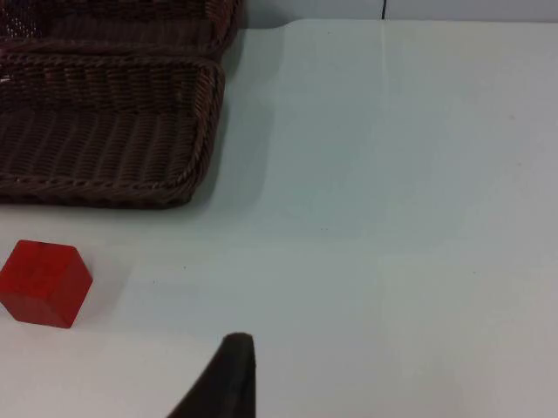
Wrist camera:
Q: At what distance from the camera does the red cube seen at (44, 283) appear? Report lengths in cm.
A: approx. 40.4 centimeters
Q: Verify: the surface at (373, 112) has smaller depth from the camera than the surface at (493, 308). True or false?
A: false
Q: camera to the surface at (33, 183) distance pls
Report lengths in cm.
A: approx. 45.5 centimeters
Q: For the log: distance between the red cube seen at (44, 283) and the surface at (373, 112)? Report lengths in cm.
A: approx. 38.1 centimeters
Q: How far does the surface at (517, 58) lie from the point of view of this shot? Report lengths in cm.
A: approx. 65.2 centimeters
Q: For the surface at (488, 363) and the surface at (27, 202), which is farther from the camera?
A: the surface at (27, 202)
